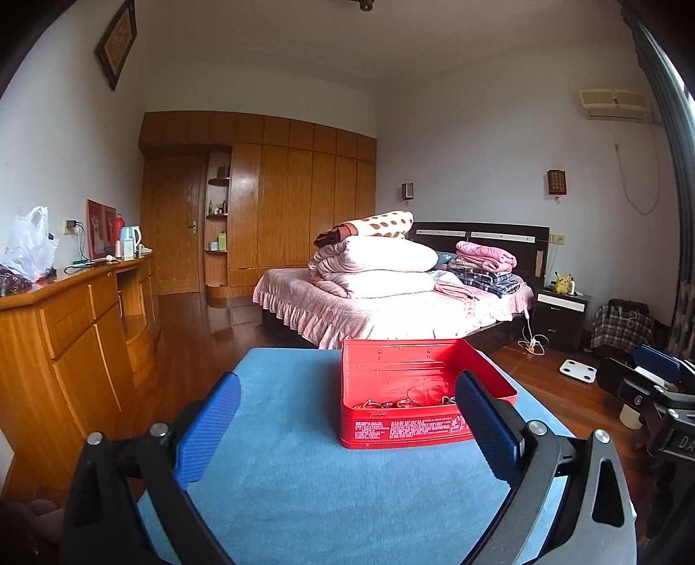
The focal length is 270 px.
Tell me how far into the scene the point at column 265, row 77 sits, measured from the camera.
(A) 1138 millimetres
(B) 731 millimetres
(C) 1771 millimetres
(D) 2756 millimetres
D

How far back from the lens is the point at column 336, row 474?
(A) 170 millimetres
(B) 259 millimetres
B

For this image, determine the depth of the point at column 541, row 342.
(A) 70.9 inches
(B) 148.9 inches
A

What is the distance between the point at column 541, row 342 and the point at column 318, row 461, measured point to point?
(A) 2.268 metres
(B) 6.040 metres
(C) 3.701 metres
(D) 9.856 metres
A

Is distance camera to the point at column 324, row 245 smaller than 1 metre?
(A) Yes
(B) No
B

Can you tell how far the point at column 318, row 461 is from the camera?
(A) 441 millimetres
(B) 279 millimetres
B

